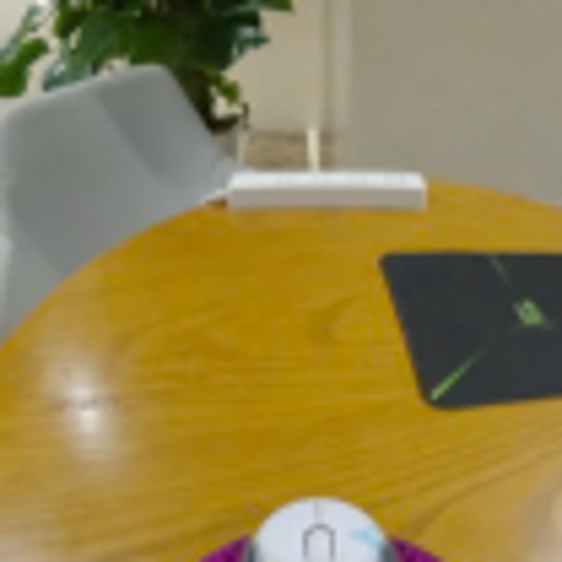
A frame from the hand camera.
Operator: Depth estimate for point 126,451, please. Use cm.
Robot: 28.9
Operator: Which is more close to camera, point 197,154 or point 343,326?
Robot: point 343,326
Operator: is the camera less than 20 cm away from point 343,272
Robot: No.
Operator: is point 499,332 behind point 159,494 depth-wise
Robot: Yes.
